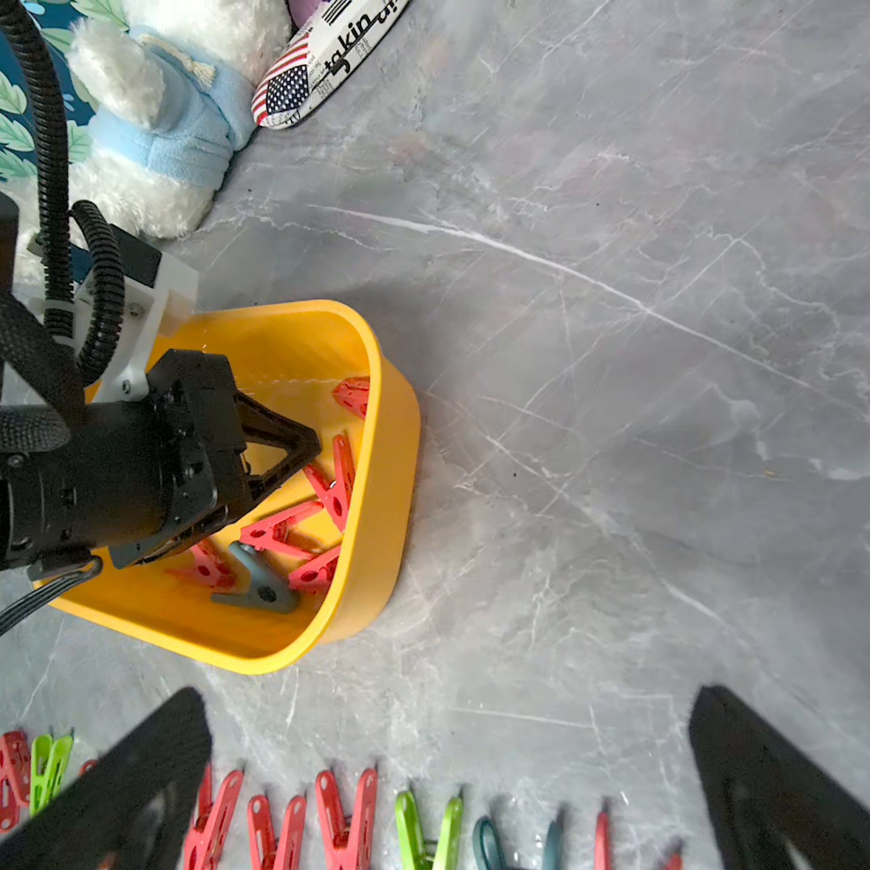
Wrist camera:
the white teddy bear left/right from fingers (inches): left: 7.4
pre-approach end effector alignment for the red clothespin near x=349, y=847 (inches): left: 1.6; down: 6.6
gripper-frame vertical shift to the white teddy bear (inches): up: 5.5
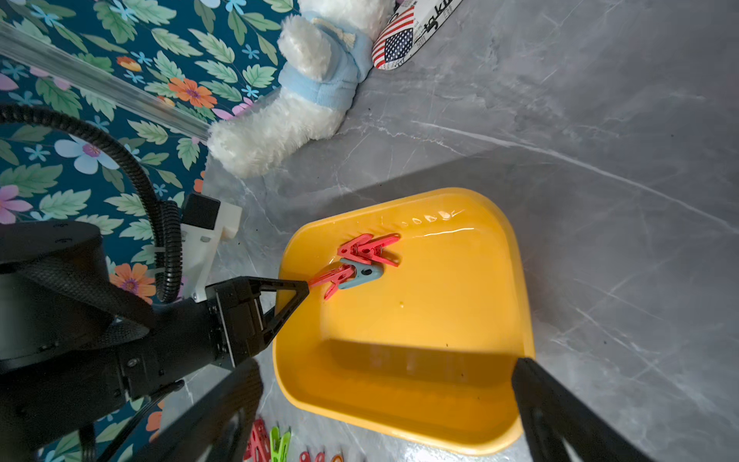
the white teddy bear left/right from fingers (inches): left: 2.3
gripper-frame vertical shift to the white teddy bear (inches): up: 5.1
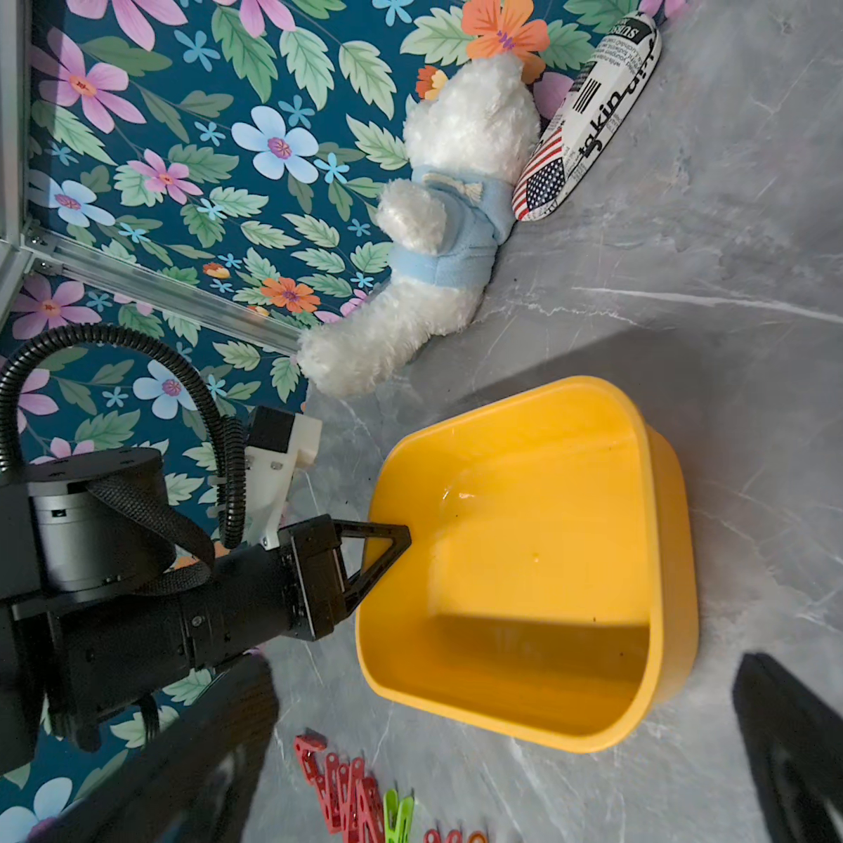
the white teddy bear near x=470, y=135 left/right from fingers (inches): left: 0.9
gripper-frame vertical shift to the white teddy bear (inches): up: 4.1
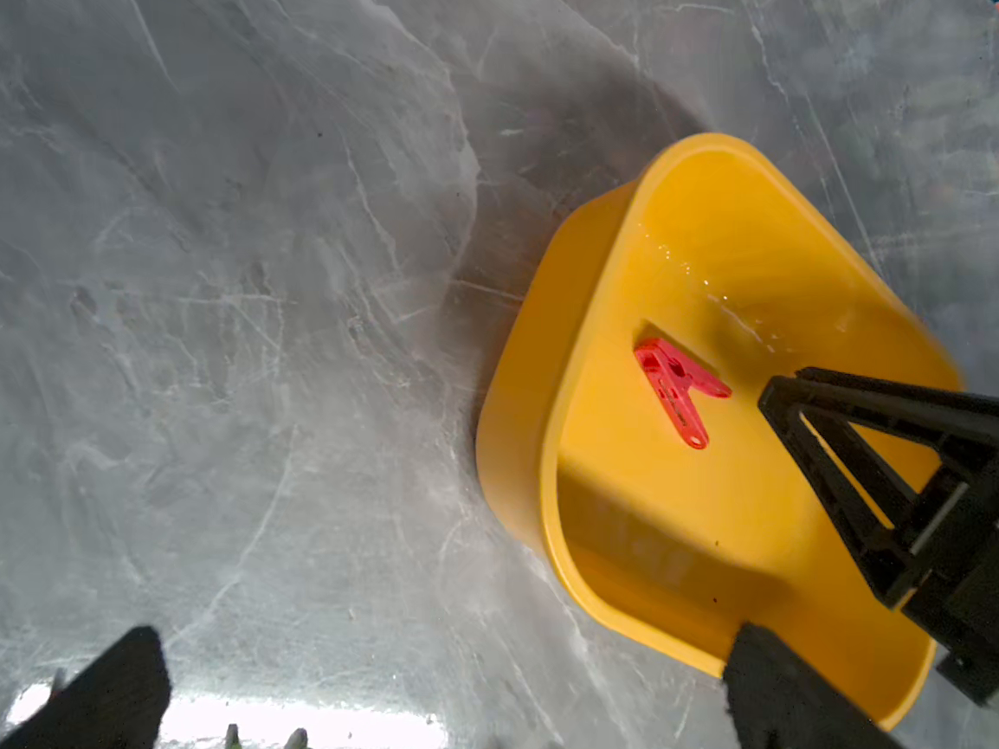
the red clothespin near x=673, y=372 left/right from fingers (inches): right: 3.8
